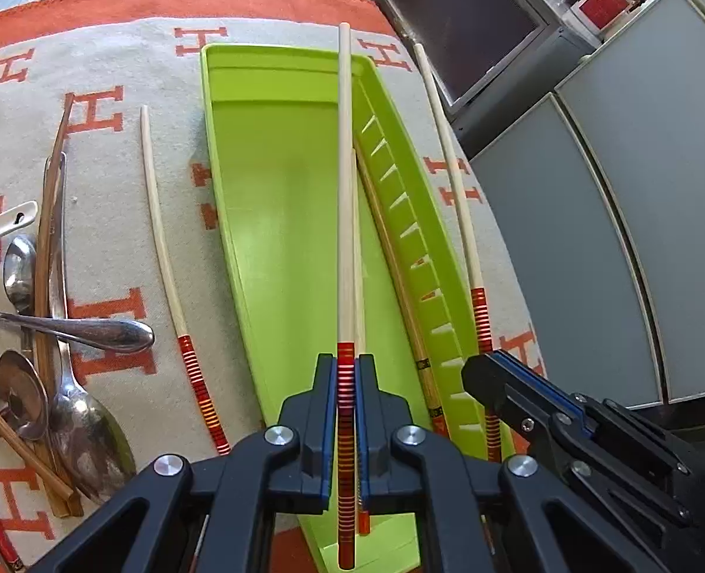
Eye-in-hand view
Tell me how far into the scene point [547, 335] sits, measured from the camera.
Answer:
Approximately 57.7cm
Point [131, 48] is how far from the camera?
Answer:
Approximately 19.2cm
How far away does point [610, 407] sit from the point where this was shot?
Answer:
Approximately 12.7cm
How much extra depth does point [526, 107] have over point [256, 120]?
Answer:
Approximately 40.1cm
